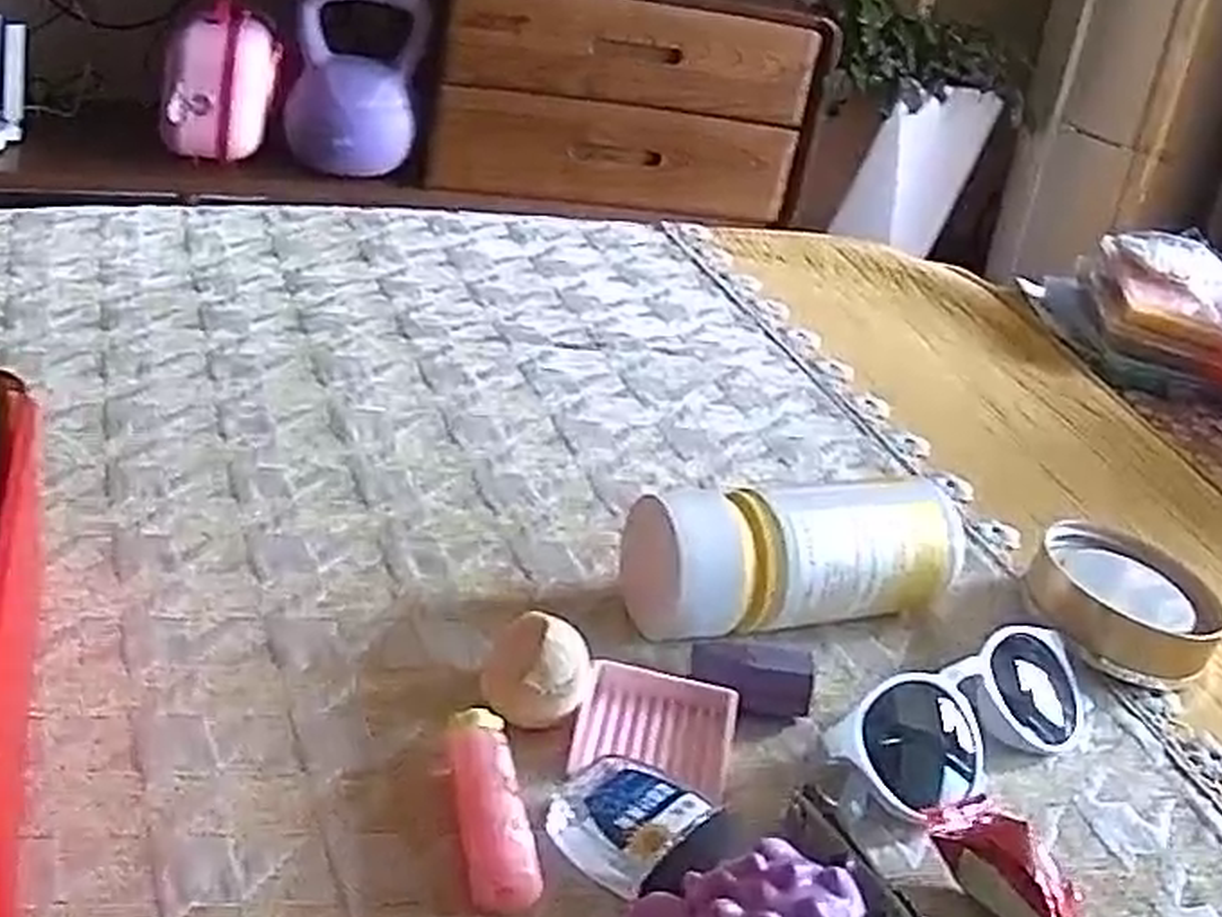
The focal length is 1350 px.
Viewed upside down, would the round lid look lower in the photo than the red wrapper?
A. yes
B. no
=> A. yes
For a loop over y counting up from 0 in top-left-origin pixel coordinates, which is reached first, the pink tube or the round lid?
A. the round lid
B. the pink tube
=> A. the round lid
To blur out the round lid for privacy, which half of the image can stay sharp, left or right?
A. left
B. right
=> A. left
If someone pokes the right side of the red wrapper from the camera's perspective, does it slide closer or farther with respect to the cream ball?
A. farther
B. closer
=> B. closer
If you stuck a marker halfway between the small purple block seen at (x=753, y=675) and the pink tube, which side of the marker would the small purple block seen at (x=753, y=675) be on, right or left?
A. right
B. left
=> A. right
Sliding the round lid straight sideways out of the frame, which way is the longer trip, right or left?
A. left
B. right
=> A. left
